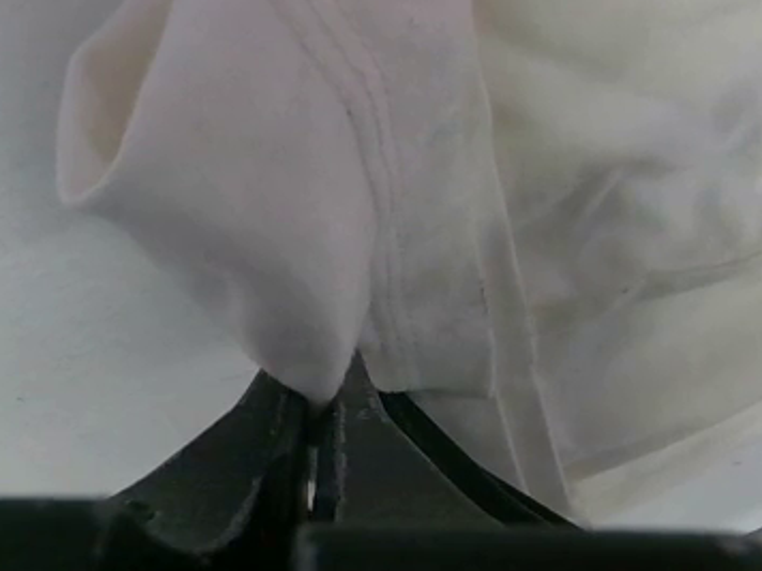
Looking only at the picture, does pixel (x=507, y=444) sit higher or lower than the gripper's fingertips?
lower
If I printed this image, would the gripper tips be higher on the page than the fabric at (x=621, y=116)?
no
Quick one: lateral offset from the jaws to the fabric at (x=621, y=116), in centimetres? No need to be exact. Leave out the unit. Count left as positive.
-6
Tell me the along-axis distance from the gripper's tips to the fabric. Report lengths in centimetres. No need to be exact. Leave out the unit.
4
